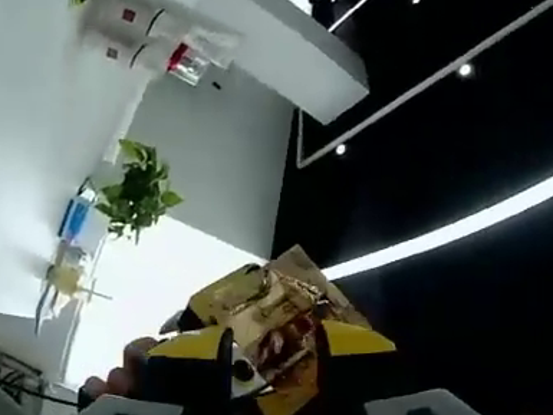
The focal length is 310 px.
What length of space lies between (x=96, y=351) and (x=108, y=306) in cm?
38.6

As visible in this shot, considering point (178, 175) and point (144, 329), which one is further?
point (178, 175)

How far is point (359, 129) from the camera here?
3.020m

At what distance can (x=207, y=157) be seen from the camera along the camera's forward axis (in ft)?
9.919

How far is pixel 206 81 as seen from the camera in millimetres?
3272

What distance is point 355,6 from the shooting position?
13.376ft

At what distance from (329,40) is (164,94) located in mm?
1832

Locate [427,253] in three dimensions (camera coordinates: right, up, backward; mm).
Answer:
(967, -306, -1769)

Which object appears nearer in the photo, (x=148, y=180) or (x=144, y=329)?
(x=148, y=180)

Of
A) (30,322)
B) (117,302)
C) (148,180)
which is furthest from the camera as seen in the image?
(117,302)

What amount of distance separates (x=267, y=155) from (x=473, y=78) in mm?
2455

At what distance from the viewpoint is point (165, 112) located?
282.2 cm

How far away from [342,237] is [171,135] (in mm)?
1978

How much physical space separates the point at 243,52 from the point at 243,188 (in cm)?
141.6

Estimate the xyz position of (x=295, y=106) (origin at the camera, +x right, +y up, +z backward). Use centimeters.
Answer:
(27.2, 143.5, -418.3)

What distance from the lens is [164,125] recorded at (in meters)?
2.789

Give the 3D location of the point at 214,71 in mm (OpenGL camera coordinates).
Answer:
(-754, 1658, -3390)

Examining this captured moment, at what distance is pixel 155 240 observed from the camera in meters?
2.486

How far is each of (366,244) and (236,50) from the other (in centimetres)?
260.7

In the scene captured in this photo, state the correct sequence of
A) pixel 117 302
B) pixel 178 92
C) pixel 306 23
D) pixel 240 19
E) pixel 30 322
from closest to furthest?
pixel 30 322
pixel 117 302
pixel 240 19
pixel 306 23
pixel 178 92

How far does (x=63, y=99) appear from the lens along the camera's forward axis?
0.326m

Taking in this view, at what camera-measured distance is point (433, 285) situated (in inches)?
81.86

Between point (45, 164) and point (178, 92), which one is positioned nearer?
point (45, 164)
